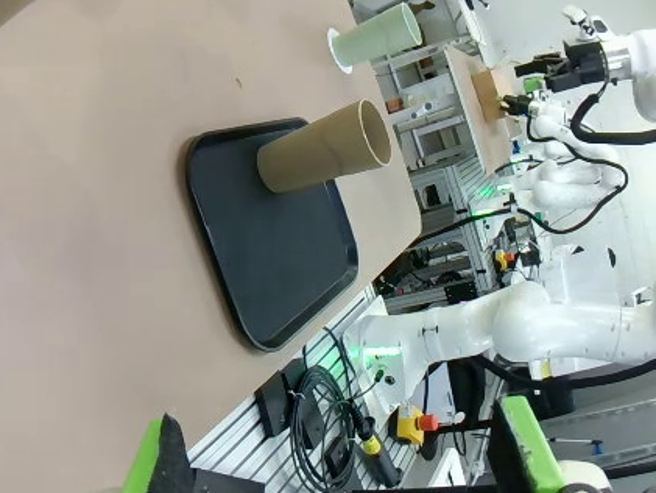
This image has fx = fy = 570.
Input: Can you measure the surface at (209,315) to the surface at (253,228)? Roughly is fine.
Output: around 14 cm
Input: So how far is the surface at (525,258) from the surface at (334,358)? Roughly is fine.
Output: around 203 cm
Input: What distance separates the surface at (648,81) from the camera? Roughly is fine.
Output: around 89 cm
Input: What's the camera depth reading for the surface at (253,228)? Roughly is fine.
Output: around 69 cm
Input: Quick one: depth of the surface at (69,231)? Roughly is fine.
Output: around 44 cm
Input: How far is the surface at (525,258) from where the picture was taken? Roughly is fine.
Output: around 285 cm
